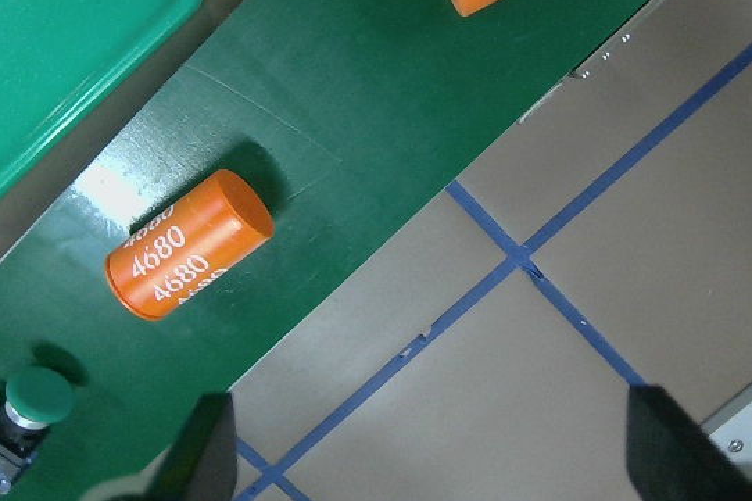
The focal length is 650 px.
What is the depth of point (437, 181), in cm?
36.3
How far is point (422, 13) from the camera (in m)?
0.348
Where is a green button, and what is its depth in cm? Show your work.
Pixel: (38, 392)
Endpoints: (19, 373), (65, 419)
Apparent size = √((65 − 19)² + (419 − 373)²) = 65 px
Real size ≈ 3.8 cm
Depth = focal length × real size / apparent size = 650 × 3.8 / 65 = 38.0 cm
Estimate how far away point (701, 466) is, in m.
0.111
